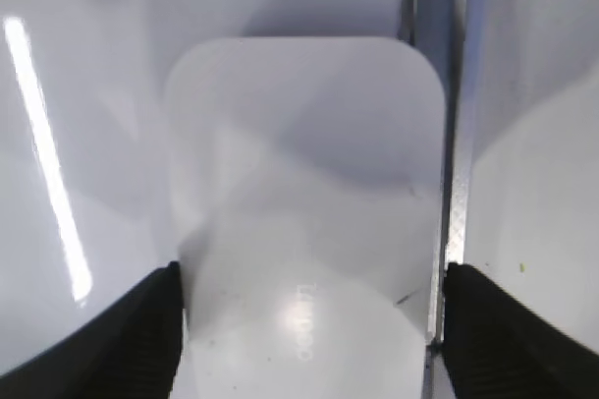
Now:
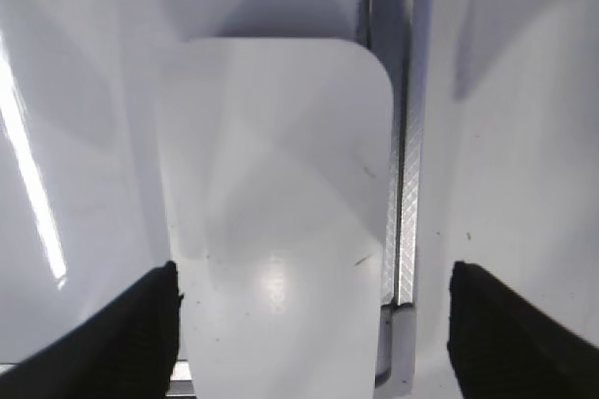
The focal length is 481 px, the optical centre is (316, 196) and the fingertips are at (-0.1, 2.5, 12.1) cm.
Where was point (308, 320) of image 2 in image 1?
[340, 367]
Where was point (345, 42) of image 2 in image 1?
[386, 44]
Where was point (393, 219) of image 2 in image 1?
[436, 249]
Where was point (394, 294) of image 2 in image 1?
[436, 333]
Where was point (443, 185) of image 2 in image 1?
[494, 209]
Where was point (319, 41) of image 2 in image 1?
[356, 43]
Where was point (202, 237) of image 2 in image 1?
[216, 265]
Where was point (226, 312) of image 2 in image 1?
[244, 354]
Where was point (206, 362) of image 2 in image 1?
out of view
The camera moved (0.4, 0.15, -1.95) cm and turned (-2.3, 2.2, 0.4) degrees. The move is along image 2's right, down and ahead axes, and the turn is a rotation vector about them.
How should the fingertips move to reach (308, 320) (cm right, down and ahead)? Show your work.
In image 1: (340, 367)
Lens distortion: small
Corrected for the turn = (340, 367) rotated by (2.3, -2.2, -0.4) degrees = (322, 345)
Disparity in y = 345 - 320 = 25 px
Pixels from centre = 345 - 196 = 149 px
Depth = (focal length * move down - pixels from centre * move ahead) / disparity = (481 * 0.15 - 149 * (-1.95)) / 25 = (72.15 - (-290.55)) / 25 = 362.7 / 25 = 14.5 cm
Right of the camera = (x - centre x) * depth / focal length = (308 - 316) * 14.5 / 481 = -0.2 cm
Down from the camera = (y - centre y) * depth / focal length = (320 - 196) * 14.5 / 481 = 3.7 cm
From the fingertips = (right, down, depth) - fingertips = (-0.2, 3.7, 14.5) - (-0.1, 2.5, 12.1) = (-0.1, 1.2, 2.4) cm
Between the fingers? no
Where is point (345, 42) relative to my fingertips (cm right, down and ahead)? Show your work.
In image 1: (386, 44)
Lens distortion: small
Corrected for the turn = (386, 44) rotated by (2.3, -2.2, -0.4) degrees = (367, 23)
Disparity in x = 367 - 345 = 22 px
Pixels from centre = 367 - 316 = 51 px
Depth = (focal length * move right - pixels from centre * move ahead) / disparity = (481 * 0.4 - 51 * (-1.95)) / 22 = (192.4 - (-99.45)) / 22 = 291.85 / 22 = 13.3 cm
Right of the camera = (x - centre x) * depth / focal length = (345 - 316) * 13.3 / 481 = 0.8 cm
Down from the camera = (y - centre y) * depth / focal length = (42 - 196) * 13.3 / 481 = -4.3 cm
From the fingertips = (right, down, depth) - fingertips = (0.8, -4.3, 13.3) - (-0.1, 2.5, 12.1) = (0.9, -6.8, 1.2) cm
Between the fingers? no
